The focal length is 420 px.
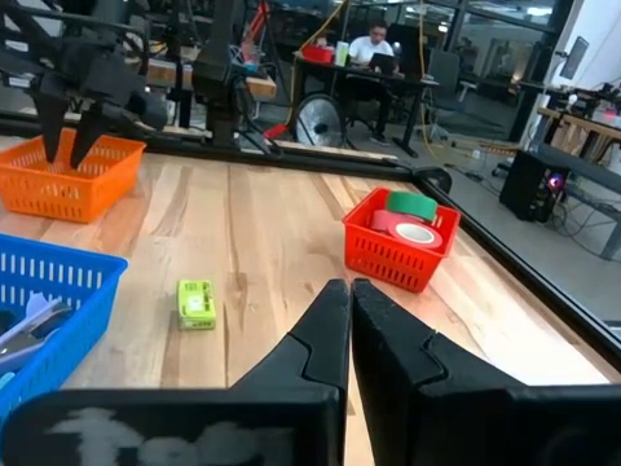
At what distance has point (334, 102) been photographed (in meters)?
3.23

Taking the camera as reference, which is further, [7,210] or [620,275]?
[620,275]

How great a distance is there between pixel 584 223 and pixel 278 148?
323.9 centimetres

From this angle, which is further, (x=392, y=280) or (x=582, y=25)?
(x=582, y=25)

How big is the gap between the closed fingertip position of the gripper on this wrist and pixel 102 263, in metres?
0.26

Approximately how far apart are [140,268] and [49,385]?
170mm

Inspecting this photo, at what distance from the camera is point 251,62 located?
27.96 inches

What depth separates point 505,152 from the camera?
13.182 ft

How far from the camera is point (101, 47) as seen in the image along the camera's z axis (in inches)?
17.25

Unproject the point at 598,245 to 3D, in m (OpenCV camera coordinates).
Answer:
(2.073, 0.089, 2.976)

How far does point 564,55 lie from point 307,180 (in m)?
3.74

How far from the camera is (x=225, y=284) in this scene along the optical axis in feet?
1.35

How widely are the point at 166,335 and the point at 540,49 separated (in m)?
4.32

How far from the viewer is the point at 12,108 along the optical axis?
0.72 m

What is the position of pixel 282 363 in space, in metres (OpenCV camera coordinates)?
(-0.004, 0.020, 0.065)

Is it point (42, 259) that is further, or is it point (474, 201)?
point (474, 201)

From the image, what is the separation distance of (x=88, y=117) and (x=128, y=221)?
12.6 centimetres

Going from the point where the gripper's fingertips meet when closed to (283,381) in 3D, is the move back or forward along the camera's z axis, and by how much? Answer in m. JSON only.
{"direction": "back", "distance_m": 0.049}

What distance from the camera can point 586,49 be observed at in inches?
135.35

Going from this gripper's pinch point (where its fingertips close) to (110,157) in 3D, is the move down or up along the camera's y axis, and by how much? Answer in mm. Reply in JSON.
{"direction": "up", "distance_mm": 119}

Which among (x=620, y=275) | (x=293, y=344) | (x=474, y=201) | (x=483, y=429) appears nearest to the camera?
(x=483, y=429)

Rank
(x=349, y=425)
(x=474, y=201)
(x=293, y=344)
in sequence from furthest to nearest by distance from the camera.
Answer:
1. (x=474, y=201)
2. (x=349, y=425)
3. (x=293, y=344)

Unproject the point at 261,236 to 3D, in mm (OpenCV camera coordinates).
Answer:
(-59, 4, 516)

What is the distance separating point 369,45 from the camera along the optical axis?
299.2 cm

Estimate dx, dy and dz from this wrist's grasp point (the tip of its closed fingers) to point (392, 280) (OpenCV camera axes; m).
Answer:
(0.079, 0.034, 0.356)

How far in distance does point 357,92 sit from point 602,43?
2093 millimetres

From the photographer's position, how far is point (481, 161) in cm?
418.8
